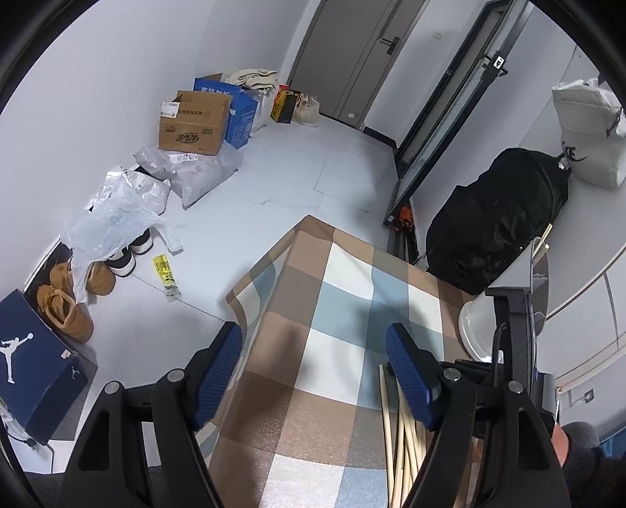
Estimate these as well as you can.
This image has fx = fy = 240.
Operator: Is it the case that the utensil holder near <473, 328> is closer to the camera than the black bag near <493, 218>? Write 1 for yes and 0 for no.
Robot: 1
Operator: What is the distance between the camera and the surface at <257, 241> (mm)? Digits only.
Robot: 833
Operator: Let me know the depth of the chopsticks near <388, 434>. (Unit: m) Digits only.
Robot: 0.184
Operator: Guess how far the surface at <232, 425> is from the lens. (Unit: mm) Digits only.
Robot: 152
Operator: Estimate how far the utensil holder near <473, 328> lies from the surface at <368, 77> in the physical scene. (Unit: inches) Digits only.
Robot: 92.1
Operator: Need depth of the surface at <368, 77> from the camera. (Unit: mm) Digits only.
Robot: 1679
